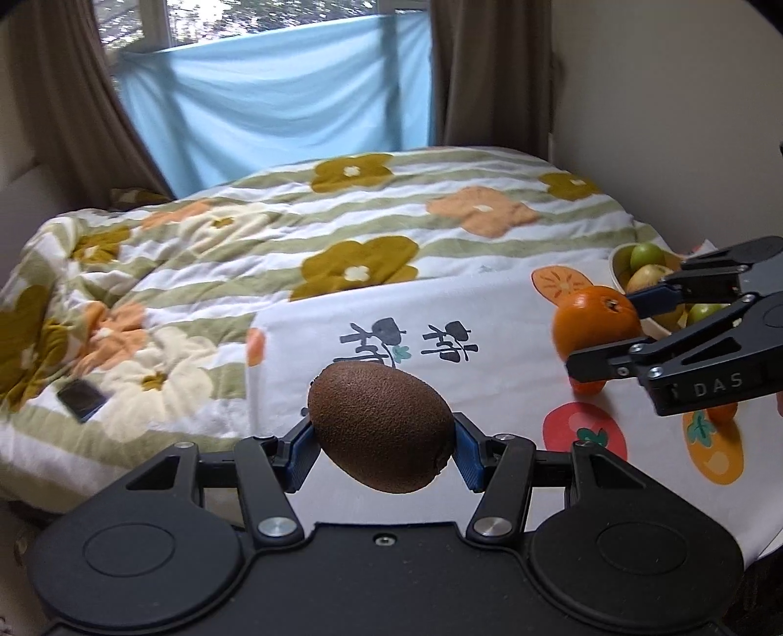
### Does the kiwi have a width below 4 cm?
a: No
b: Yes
a

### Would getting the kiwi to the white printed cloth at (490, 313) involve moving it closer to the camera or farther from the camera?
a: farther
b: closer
a

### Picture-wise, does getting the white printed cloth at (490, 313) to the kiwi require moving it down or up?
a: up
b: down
b

